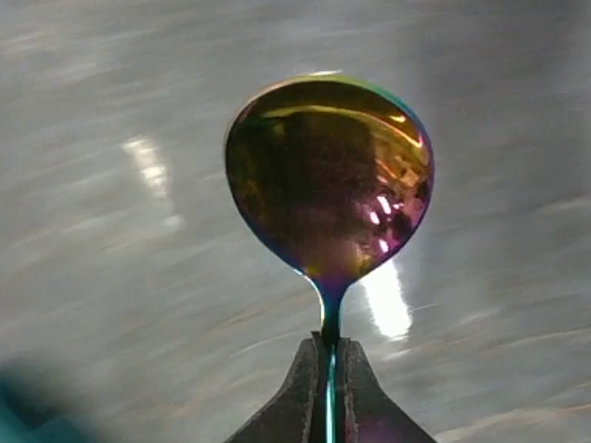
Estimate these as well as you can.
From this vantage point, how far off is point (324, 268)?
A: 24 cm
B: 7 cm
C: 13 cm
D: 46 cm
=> C: 13 cm
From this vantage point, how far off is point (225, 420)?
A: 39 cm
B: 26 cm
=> B: 26 cm
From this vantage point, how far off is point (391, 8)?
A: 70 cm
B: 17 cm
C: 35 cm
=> B: 17 cm
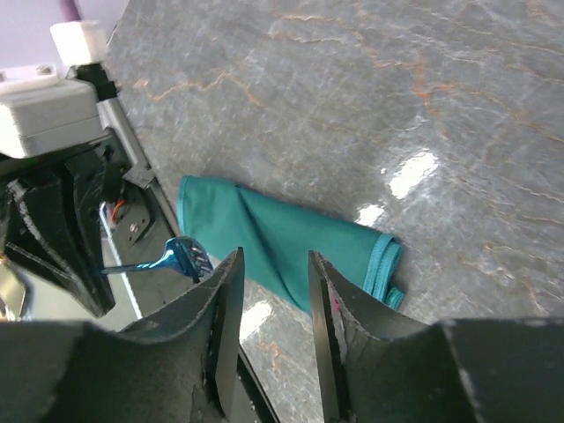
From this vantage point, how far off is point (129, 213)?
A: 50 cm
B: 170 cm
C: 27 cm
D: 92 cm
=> A: 50 cm
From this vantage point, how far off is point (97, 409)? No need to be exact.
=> 4 cm.
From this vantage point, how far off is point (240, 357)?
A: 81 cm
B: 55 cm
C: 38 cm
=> C: 38 cm
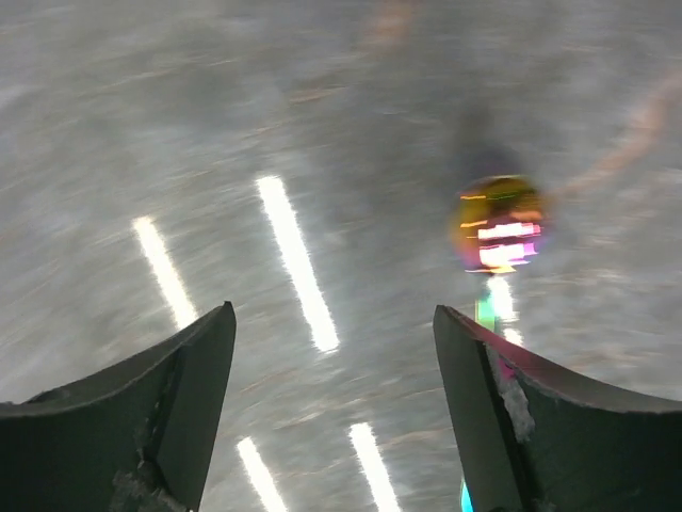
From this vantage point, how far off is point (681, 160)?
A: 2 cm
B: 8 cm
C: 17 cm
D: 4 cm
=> C: 17 cm
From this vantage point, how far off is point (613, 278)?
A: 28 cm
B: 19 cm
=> B: 19 cm
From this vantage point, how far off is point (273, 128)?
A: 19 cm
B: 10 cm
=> A: 19 cm
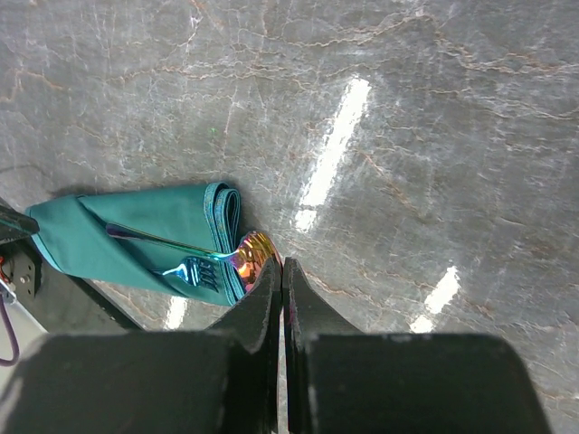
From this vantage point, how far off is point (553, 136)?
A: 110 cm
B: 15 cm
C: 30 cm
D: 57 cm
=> B: 15 cm
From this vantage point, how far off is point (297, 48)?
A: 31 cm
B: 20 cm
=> B: 20 cm
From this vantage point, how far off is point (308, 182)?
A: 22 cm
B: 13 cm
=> A: 22 cm
